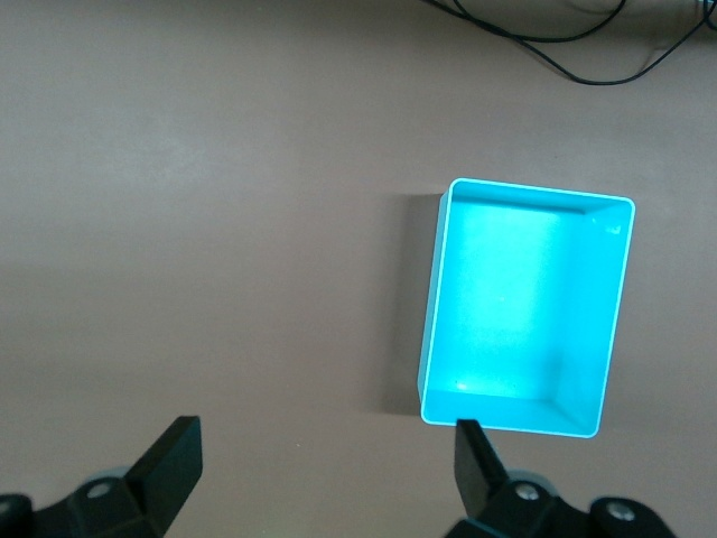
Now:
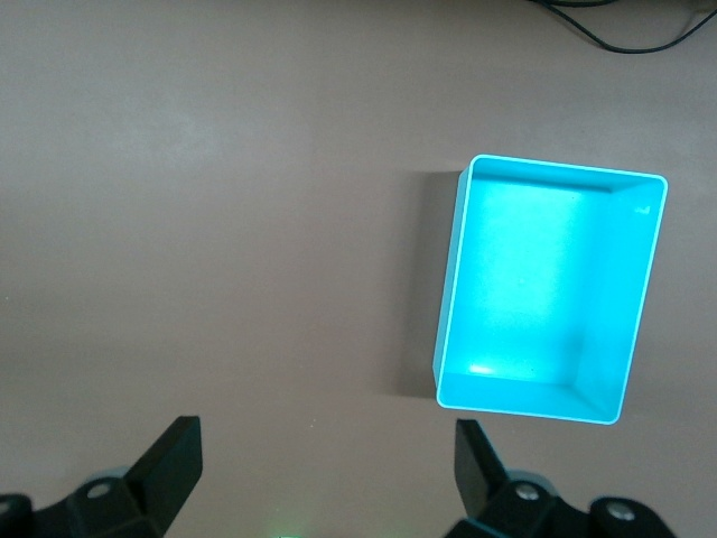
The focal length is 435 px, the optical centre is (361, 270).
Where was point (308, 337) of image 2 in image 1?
[295, 356]
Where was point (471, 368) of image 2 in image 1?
[454, 385]
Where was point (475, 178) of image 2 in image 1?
[455, 201]
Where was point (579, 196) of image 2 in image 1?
[555, 217]
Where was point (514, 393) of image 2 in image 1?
[497, 409]
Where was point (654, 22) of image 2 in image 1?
[618, 58]
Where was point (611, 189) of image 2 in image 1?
[584, 211]
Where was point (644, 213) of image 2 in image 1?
[615, 233]
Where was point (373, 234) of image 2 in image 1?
[358, 255]
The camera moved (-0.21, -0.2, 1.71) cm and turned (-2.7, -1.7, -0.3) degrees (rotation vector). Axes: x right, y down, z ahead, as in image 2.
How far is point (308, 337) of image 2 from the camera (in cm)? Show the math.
Same point in image 1: (295, 356)
Lens distortion: small
With the camera's turn undone = (295, 356) rotated by (2.7, 1.7, 0.3) degrees = (308, 334)
Parallax in y = 334 - 337 = -3 px, too small to triangulate
Depth by eye ~ 65.2 cm
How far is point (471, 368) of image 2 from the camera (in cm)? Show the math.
Same point in image 1: (454, 385)
Lens distortion: small
With the camera's turn undone = (454, 385) rotated by (2.7, 1.7, 0.3) degrees = (466, 365)
Parallax in x = 466 - 471 = -5 px, too small to triangulate
Depth by eye ~ 65.6 cm
